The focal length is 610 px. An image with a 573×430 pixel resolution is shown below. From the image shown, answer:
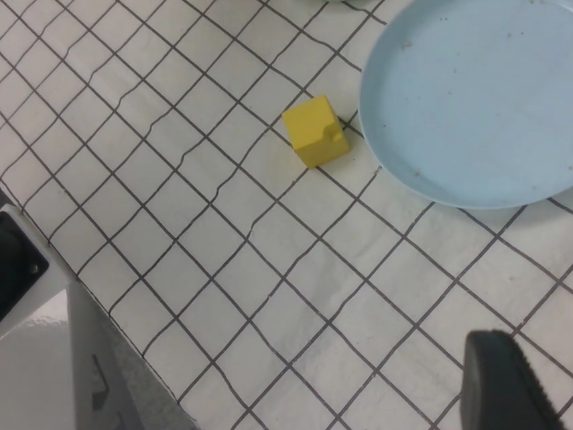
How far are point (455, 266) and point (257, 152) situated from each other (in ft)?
0.602

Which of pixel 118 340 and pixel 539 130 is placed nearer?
pixel 539 130

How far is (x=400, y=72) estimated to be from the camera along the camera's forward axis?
46.0 cm

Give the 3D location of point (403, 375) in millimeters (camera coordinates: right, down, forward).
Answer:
(75, 104, 386)

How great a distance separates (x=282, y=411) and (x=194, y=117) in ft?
0.844

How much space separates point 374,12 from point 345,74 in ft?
0.188

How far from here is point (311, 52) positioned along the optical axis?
1.644 ft

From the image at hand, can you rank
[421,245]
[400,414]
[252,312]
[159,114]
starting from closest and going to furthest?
[400,414]
[421,245]
[252,312]
[159,114]

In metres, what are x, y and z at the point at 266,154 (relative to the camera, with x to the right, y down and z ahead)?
(-0.016, -0.048, 0.485)

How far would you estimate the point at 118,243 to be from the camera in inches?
20.17

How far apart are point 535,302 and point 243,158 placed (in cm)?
24.6

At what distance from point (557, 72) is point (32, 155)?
459 millimetres

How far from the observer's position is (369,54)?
0.456 meters

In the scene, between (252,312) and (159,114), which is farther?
(159,114)

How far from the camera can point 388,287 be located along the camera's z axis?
1.343 ft

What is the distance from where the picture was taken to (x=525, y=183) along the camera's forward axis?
0.396 metres

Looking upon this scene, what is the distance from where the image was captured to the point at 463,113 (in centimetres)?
43.1

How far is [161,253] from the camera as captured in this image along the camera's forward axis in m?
0.492

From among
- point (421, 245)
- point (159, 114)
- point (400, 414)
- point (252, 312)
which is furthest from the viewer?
point (159, 114)

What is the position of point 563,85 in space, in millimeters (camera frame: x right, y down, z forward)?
(189, -88, 409)

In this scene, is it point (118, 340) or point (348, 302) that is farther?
point (118, 340)

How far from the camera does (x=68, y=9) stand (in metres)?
0.638

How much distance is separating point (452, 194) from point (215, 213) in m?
0.185
